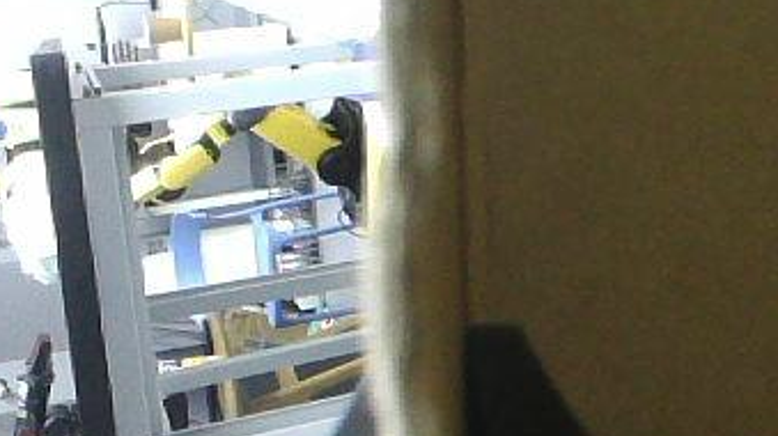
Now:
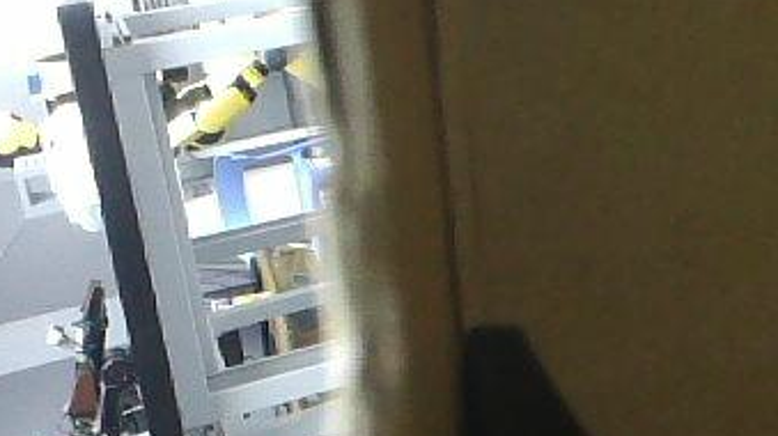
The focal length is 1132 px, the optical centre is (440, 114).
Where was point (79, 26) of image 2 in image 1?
[51, 74]
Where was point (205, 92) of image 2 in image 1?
[169, 149]
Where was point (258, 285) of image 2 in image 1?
[208, 348]
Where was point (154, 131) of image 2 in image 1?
[118, 184]
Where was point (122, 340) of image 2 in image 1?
[67, 396]
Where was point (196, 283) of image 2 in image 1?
[148, 341]
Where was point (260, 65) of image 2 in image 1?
[227, 124]
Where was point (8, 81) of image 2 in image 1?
out of view
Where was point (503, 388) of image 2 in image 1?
on the gripper
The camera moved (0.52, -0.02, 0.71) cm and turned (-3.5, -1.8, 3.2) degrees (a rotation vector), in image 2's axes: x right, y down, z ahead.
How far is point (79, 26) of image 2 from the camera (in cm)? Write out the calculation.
Match in image 1: (51, 74)
Lens distortion: small
Corrected for the turn = (51, 74) rotated by (3.5, 1.8, -3.2) degrees = (86, 26)
Disparity in x = 86 - 79 = 7 px, too small to triangulate
Depth ~ 151.9 cm
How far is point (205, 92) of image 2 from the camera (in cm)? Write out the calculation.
Match in image 1: (169, 149)
Lens distortion: small
Corrected for the turn = (169, 149) rotated by (3.5, 1.8, -3.2) degrees = (207, 94)
Disparity in x = 207 - 205 = 2 px, too small to triangulate
Depth ~ 302.0 cm
